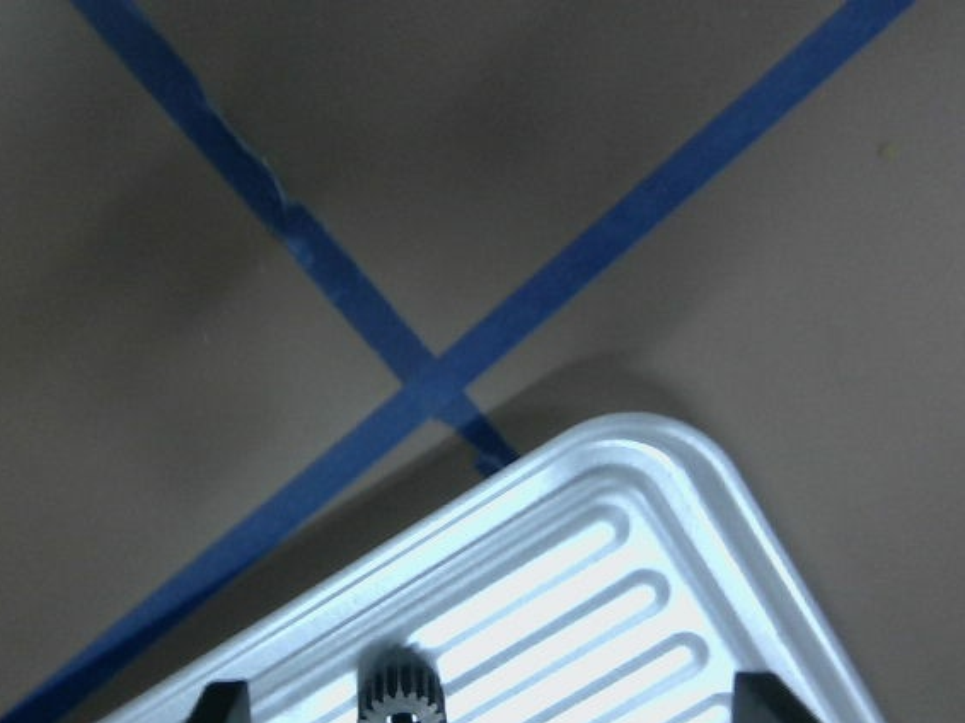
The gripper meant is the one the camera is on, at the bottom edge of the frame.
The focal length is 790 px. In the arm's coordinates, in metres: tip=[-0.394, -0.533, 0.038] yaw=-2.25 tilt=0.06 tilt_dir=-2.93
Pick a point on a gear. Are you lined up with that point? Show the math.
Gear: at (403, 720)
Spot straight below the gripper: (469, 621)
Gap right in the image ≈ -0.016 m
Gap up in the image ≈ -0.021 m
Image right, in the arm's axes = (cos(yaw), sin(yaw)) = (cos(-2.25), sin(-2.25)) = (-0.628, -0.778)
Image up, in the arm's axes = (-sin(yaw), cos(yaw)) = (0.778, -0.628)
Move = gap right × image right + gap up × image up = -0.016 × (-0.628, -0.778) + (-0.021) × (0.778, -0.628) = (-0.006, 0.026) m
Goal = tip + move = (-0.394, -0.533) + (-0.006, 0.026) = (-0.400, -0.507) m
Length of the move = √((-0.006)² + 0.026²) = 0.027 m
Lined up (within 0.02 m)? 0.027 ≥ 0.02, so no
